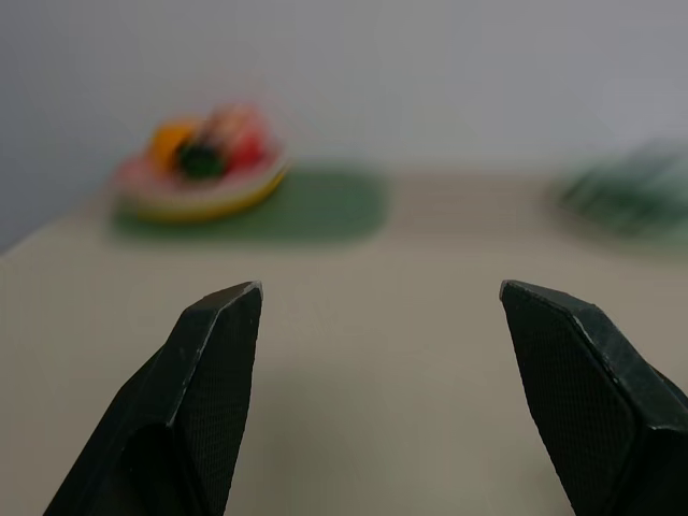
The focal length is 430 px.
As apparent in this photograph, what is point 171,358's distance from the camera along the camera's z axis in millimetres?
65

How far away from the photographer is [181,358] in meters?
0.065

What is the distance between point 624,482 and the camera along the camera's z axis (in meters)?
0.061

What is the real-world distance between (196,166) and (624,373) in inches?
18.18

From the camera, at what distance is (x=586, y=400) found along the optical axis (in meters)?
0.067

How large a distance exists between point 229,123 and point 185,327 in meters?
0.484

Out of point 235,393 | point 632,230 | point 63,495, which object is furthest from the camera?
point 632,230

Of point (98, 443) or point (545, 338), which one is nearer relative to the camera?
point (98, 443)

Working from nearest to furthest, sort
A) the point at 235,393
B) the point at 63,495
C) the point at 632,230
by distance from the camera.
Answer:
the point at 63,495 → the point at 235,393 → the point at 632,230

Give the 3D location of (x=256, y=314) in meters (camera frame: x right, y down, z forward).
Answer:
(-0.020, 0.013, 0.097)

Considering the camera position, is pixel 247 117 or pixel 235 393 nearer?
pixel 235 393

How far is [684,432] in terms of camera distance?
5.5cm

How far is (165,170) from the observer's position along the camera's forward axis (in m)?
0.490

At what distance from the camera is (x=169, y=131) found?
0.512 m

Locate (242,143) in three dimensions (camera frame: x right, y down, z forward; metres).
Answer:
(-0.120, -0.138, 0.509)

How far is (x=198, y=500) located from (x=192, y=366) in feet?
0.066

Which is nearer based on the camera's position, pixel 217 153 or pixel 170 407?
pixel 170 407

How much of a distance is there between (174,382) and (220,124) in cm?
49.7

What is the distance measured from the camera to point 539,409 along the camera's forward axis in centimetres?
8.3

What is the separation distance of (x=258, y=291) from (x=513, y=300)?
0.059 meters

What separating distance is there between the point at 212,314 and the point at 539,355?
0.206 feet

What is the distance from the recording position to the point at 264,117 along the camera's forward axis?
55.7cm

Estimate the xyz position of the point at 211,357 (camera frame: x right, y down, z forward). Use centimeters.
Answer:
(-2.1, 1.6, 6.9)
